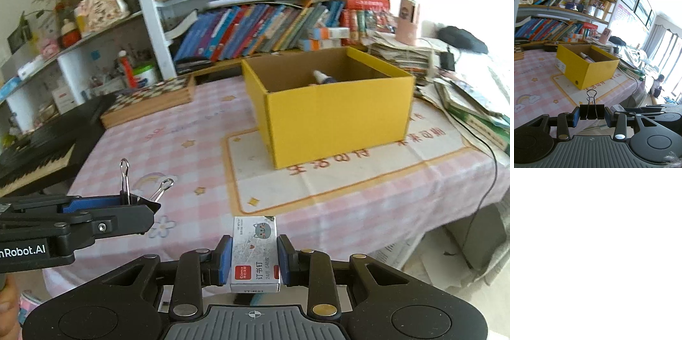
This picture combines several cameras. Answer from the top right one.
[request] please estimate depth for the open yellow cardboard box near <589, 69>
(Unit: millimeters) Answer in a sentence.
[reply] From the viewpoint of this photo, the open yellow cardboard box near <589, 69> is 337 millimeters away.
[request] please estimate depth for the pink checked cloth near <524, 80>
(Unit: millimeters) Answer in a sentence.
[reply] From the viewpoint of this photo, the pink checked cloth near <524, 80> is 304 millimeters away.
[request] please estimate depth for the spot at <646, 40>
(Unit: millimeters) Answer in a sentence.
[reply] From the viewpoint of this photo, the spot at <646, 40> is 3090 millimeters away.
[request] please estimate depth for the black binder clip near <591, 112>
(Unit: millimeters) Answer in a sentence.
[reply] From the viewpoint of this photo, the black binder clip near <591, 112> is 126 millimeters away.
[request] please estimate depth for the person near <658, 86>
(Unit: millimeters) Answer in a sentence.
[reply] From the viewpoint of this photo, the person near <658, 86> is 2195 millimeters away.
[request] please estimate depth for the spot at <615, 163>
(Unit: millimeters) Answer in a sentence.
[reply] From the viewpoint of this photo, the spot at <615, 163> is 37 millimeters away.
